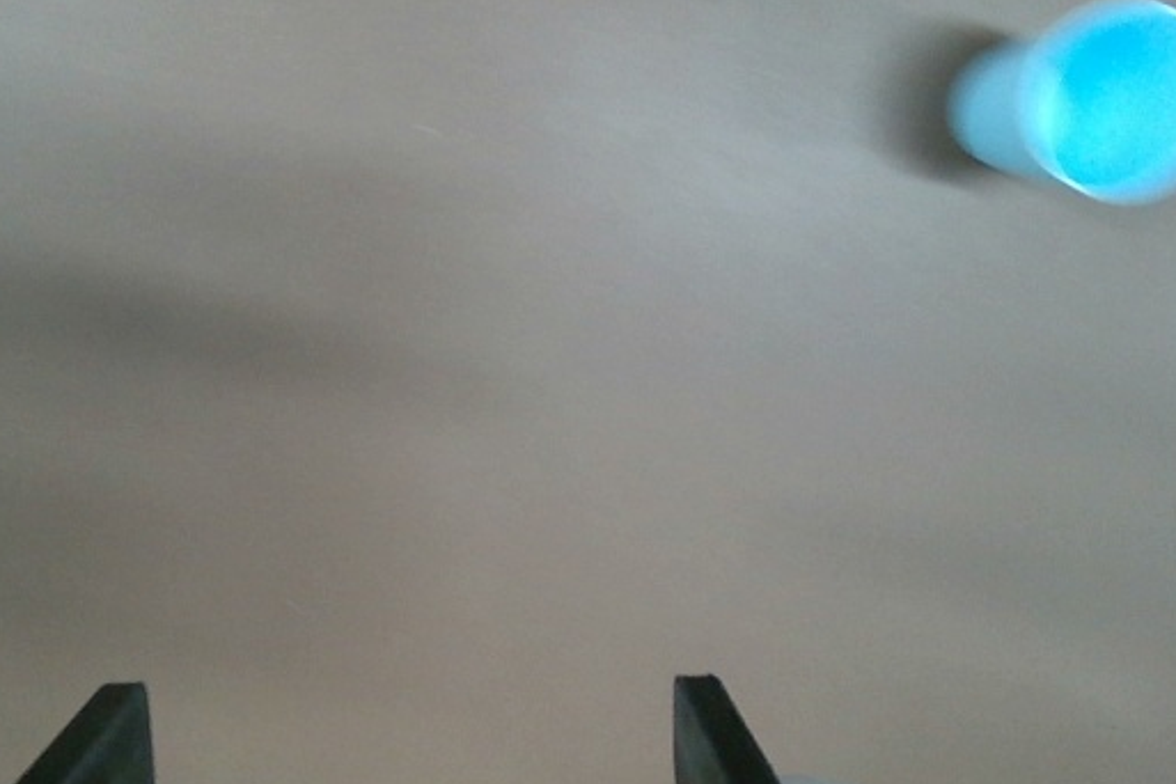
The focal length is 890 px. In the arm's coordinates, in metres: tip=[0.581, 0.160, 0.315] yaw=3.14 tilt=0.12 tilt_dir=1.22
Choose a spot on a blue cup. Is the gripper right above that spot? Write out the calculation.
Blue cup: at (1090, 108)
Spot straight below the gripper: (473, 343)
Error right in the image ~ 0.292 m
Error up in the image ~ 0.116 m
Image right, in the arm's axes = (cos(yaw), sin(yaw)) = (cos(3.14), sin(3.14)) = (-1.000, 0.002)
Image up, in the arm's axes = (-sin(yaw), cos(yaw)) = (-0.002, -1.000)
Move = error right * image right + error up * image up = 0.292 * (-1.000, 0.002) + 0.116 * (-0.002, -1.000) = (-0.292, -0.115) m
Goal = tip + move = (0.581, 0.160) + (-0.292, -0.115) = (0.289, 0.045) m
Length of the move = sqrt((-0.292)**2 + (-0.115)**2) = 0.314 m
Lined up (within 0.02 m)? 0.314 >= 0.02, so no
